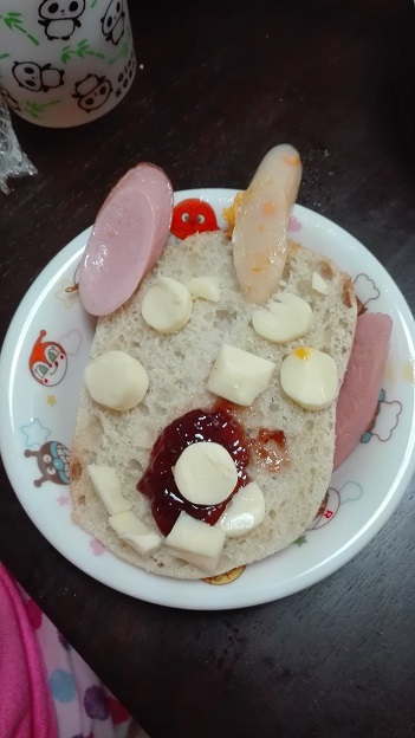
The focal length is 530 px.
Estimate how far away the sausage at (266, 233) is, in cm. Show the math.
Edge pixels: (281, 144), (251, 302)
True span ≈ 6.8 cm
Apparent span = √((281 - 251)² + (302 - 144)²) = 161 px
Depth = focal length × true span / apparent span = 530 × 6.8 / 161 = 22.4 cm
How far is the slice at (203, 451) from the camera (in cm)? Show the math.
Edge pixels: (211, 232), (209, 577)
True span ≈ 14.2 cm
Apparent span = √((211 - 209)² + (577 - 232)²) = 345 px
Depth = focal length × true span / apparent span = 530 × 14.2 / 345 = 21.8 cm
